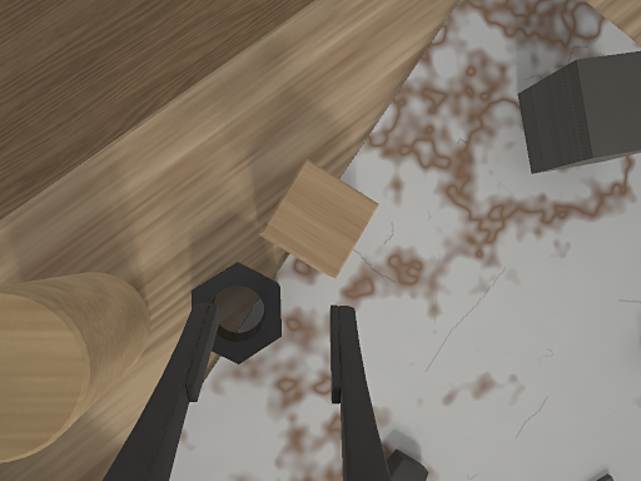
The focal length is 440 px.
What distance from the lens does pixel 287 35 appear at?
183mm

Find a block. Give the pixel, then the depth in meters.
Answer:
(584, 113), 0.160 meters

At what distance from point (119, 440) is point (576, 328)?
0.20 m

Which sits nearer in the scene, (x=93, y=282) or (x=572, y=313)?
(x=93, y=282)

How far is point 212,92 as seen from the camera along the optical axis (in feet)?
0.58

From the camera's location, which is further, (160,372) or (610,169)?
(610,169)

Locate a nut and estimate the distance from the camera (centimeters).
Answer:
(243,340), 16.1 centimeters

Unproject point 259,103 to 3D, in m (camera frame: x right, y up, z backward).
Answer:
(-0.025, 0.057, -0.181)

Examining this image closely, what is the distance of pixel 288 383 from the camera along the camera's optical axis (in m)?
0.18

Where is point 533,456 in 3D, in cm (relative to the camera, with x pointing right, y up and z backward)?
(9.5, -9.6, -19.4)

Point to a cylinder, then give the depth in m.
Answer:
(63,353), 0.108 m

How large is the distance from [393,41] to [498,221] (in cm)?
9.1

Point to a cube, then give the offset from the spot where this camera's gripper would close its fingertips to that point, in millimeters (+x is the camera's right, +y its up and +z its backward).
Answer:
(319, 219), offset (11, 24, -45)

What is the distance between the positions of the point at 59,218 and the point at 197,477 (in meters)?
0.12

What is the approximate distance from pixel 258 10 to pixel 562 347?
44.53 inches

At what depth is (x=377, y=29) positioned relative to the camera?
0.19 metres

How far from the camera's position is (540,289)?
0.20 metres

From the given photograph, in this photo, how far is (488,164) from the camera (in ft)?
0.63

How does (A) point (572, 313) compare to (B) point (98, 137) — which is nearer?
(A) point (572, 313)

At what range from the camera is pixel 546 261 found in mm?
196

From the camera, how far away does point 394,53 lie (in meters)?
0.19
